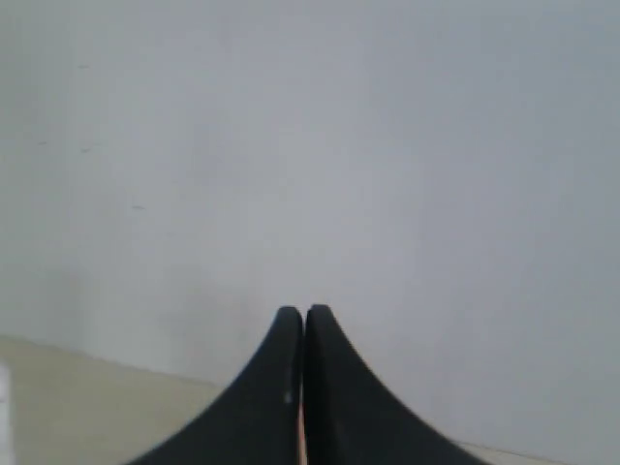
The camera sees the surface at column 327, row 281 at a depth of 764 mm.
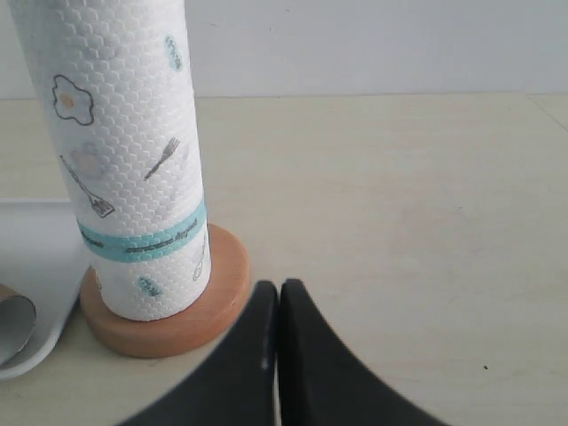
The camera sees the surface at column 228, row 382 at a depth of 70 mm.
